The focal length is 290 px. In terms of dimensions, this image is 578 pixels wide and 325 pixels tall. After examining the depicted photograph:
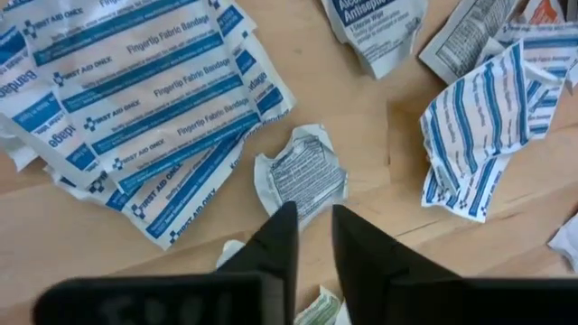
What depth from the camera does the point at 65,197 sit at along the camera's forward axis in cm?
10.6

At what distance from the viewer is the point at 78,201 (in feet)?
0.353

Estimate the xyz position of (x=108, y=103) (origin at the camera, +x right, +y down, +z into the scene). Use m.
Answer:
(-0.061, -0.021, 0.096)

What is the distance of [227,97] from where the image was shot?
0.357 feet

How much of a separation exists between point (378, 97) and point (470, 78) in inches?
1.71

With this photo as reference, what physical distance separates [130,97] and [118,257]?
2.60 inches

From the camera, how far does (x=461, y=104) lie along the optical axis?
13.8 cm

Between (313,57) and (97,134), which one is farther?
(313,57)

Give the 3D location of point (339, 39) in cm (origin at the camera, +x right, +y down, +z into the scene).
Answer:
(1.9, -5.1, 11.9)

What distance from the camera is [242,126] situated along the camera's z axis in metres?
0.114

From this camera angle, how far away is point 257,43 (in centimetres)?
10.9

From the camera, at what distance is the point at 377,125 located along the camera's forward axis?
5.45 inches

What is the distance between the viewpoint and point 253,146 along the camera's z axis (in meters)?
0.122

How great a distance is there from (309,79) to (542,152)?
16.5 centimetres

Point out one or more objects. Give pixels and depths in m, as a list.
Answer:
- crumpled packet (300, 174): 0.128 m

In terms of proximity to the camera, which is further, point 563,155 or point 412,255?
point 563,155

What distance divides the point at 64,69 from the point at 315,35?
8.8 cm

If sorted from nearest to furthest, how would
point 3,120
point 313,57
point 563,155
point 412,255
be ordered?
point 412,255, point 3,120, point 313,57, point 563,155
